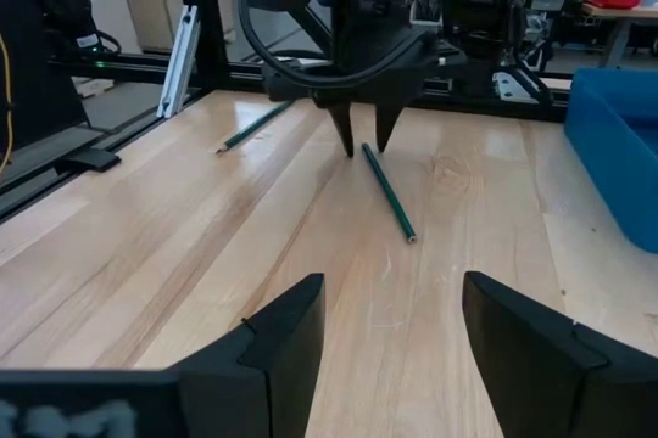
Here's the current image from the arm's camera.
How far forward until the jaws are level with the dark green pencil @ (395,205), in cm? 21.5 cm
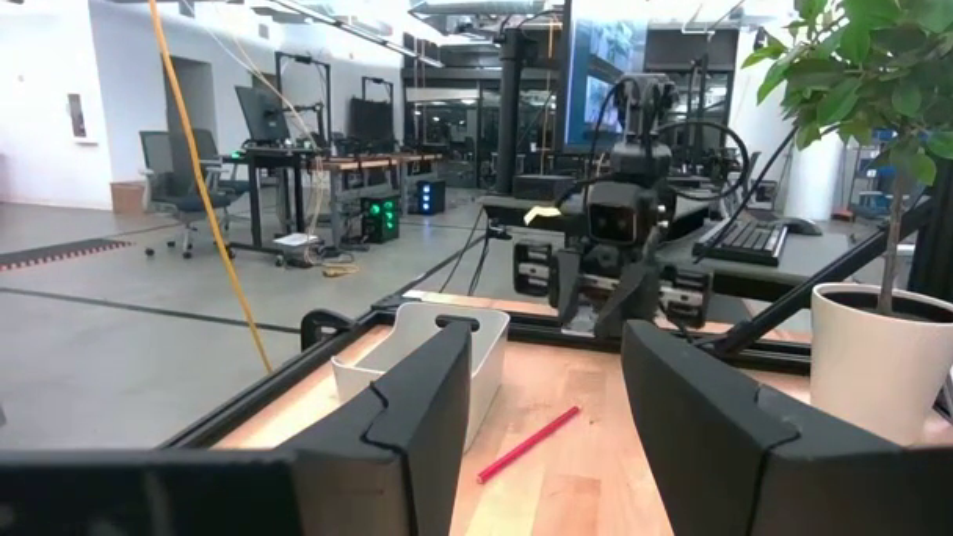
How far forward until the jaws are level with the red pencil, in cm? 34.5 cm
